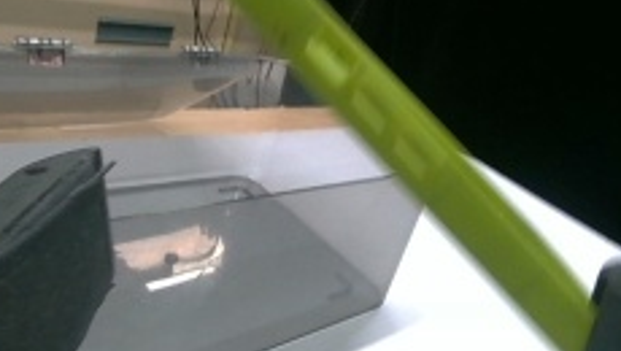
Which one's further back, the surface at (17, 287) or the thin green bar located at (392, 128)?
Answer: The thin green bar located at (392, 128)
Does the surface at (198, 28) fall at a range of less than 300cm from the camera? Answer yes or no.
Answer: Yes
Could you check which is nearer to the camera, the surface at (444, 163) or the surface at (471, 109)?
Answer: The surface at (444, 163)
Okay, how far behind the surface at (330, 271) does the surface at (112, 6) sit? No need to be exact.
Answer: 116cm
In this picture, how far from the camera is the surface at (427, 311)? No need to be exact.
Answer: 37cm
